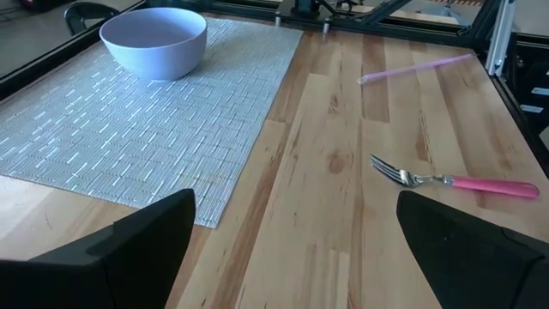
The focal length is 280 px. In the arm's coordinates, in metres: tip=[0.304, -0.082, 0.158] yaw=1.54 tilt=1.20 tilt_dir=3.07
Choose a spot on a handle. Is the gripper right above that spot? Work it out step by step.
Handle: at (513, 188)
Going straight down, the gripper lands: below the picture
Error right in the picture ≈ 0.270 m
Error up in the picture ≈ 0.141 m
Picture right, in the arm's axes = (cos(yaw), sin(yaw)) = (cos(1.54), sin(1.54)) = (0.031, 1.000)
Picture up, in the arm's axes = (-sin(yaw), cos(yaw)) = (-1.000, 0.031)
Move = error right × picture right + error up × picture up = 0.270 × (0.031, 1.000) + 0.141 × (-1.000, 0.031) = (-0.133, 0.274) m
New position = tip + move = (0.304, -0.082) + (-0.133, 0.274) = (0.171, 0.192) m
Distance to move = √((-0.133)² + 0.274²) = 0.305 m
Lined up (within 0.02 m)? 0.305 ≥ 0.02, so no
